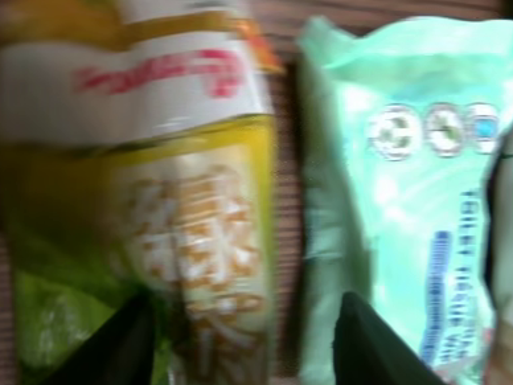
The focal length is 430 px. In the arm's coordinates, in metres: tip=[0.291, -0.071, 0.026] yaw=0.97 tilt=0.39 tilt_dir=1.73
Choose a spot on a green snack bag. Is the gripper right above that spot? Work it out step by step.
Green snack bag: at (417, 90)
Going straight down, the gripper lands at: (234, 317)
Gap right in the picture ≈ 0.051 m
Gap up in the picture ≈ 0.049 m
Picture right, in the arm's axes = (cos(yaw), sin(yaw)) = (cos(0.97), sin(0.97)) = (0.565, 0.825)
Picture up, in the arm's axes = (-sin(yaw), cos(yaw)) = (-0.825, 0.565)
Move = gap right × picture right + gap up × picture up = 0.051 × (0.565, 0.825) + 0.049 × (-0.825, 0.565) = (-0.012, 0.070) m
New position = tip + move = (0.291, -0.071) + (-0.012, 0.070) = (0.279, -0.001) m
Distance to move = √((-0.012)² + 0.070²) = 0.071 m
Lined up (within 0.02 m)? 0.071 ≥ 0.02, so no
